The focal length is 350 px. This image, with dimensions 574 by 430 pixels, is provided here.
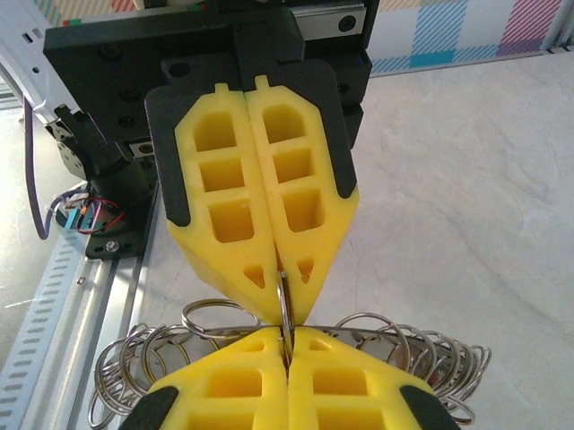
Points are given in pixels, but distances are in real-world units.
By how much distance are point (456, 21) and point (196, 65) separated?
0.718 meters

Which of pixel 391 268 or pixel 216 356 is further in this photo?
pixel 391 268

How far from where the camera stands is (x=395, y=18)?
0.630 metres

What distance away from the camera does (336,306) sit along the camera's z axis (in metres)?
0.347

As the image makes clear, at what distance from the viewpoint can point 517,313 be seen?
12.73 inches

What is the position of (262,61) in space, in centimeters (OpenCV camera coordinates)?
(-0.6, -4.4, 9.9)

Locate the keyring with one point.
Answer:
(359, 332)

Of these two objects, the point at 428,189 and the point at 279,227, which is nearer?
the point at 279,227

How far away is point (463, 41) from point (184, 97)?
0.755m

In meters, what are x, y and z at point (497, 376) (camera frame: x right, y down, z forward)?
(0.179, 0.134, 0.292)

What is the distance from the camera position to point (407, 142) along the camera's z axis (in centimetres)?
49.6

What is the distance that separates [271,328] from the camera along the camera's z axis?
89 millimetres

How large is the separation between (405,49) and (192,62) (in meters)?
0.691

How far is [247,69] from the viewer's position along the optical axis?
0.097 meters

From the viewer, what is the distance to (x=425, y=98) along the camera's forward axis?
0.561 m

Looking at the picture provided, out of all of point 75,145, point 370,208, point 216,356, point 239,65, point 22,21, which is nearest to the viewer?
point 216,356

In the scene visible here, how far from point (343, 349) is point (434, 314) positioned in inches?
11.52

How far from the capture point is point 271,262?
8.8cm
